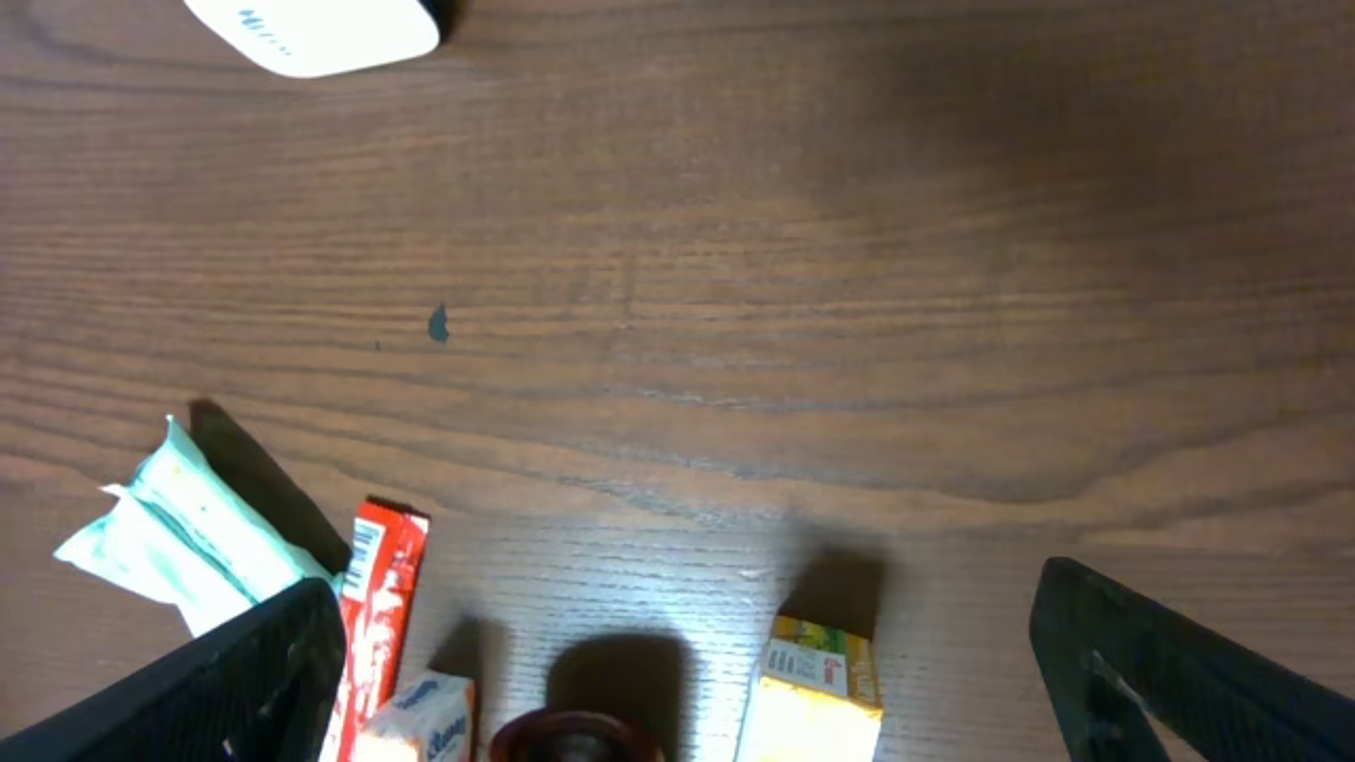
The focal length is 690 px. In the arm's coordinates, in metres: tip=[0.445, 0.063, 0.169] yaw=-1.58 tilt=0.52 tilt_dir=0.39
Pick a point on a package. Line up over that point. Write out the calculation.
Package: at (816, 710)
Where the gripper would land: (770, 488)
Error right in the image ≈ 0.019 m
Error up in the image ≈ -0.061 m
Image right, in the arm's axes = (cos(yaw), sin(yaw)) = (cos(-1.58), sin(-1.58)) = (-0.009, -1.000)
Image up, in the arm's axes = (-sin(yaw), cos(yaw)) = (1.000, -0.009)
Move = error right × image right + error up × image up = 0.019 × (-0.009, -1.000) + (-0.061) × (1.000, -0.009) = (-0.061, -0.018) m
New position = tip + move = (0.445, 0.063) + (-0.061, -0.018) = (0.384, 0.045) m
Length of the move = √((-0.061)² + (-0.018)²) = 0.064 m
Lined up before the move (within 0.02 m)? 0.064 ≥ 0.02, so no
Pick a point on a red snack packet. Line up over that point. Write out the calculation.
Red snack packet: at (388, 530)
Where the gripper would land: (770, 488)
Error right in the image ≈ -0.165 m
Error up in the image ≈ -0.023 m
Image right, in the arm's axes = (cos(yaw), sin(yaw)) = (cos(-1.58), sin(-1.58)) = (-0.009, -1.000)
Image up, in the arm's axes = (-sin(yaw), cos(yaw)) = (1.000, -0.009)
Move = error right × image right + error up × image up = -0.165 × (-0.009, -1.000) + (-0.023) × (1.000, -0.009) = (-0.022, 0.165) m
New position = tip + move = (0.445, 0.063) + (-0.022, 0.165) = (0.423, 0.228) m
Length of the move = √((-0.022)² + 0.165²) = 0.166 m
Lined up before the move (within 0.02 m)? 0.166 ≥ 0.02, so no
